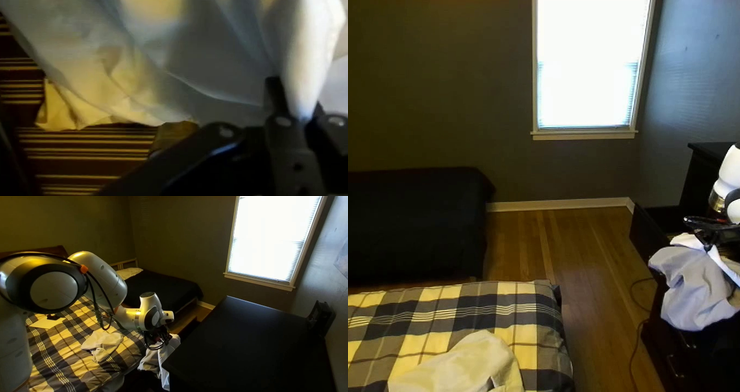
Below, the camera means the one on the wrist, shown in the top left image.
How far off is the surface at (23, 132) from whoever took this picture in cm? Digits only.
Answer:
52.4
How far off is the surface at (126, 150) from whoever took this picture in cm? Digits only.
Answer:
51.9
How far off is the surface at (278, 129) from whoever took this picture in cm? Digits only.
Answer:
12.2
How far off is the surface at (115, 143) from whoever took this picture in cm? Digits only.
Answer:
51.5
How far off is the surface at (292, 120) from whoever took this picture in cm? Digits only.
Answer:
12.9
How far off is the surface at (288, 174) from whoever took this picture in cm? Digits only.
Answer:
9.5
